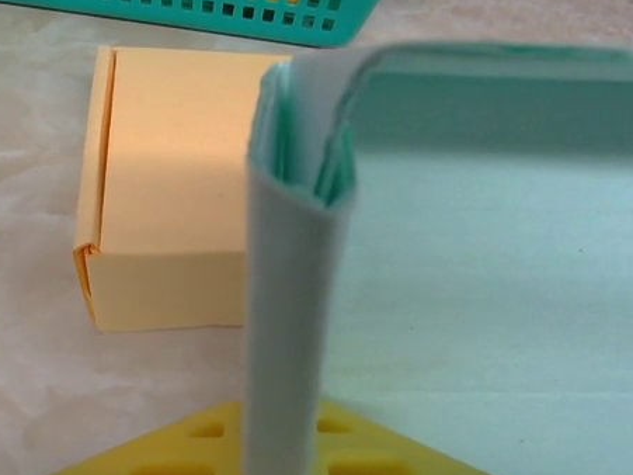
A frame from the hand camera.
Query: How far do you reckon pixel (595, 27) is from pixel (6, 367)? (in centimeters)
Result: About 42 cm.
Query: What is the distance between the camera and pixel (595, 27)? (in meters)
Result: About 0.40 m.
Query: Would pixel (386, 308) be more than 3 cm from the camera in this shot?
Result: Yes.
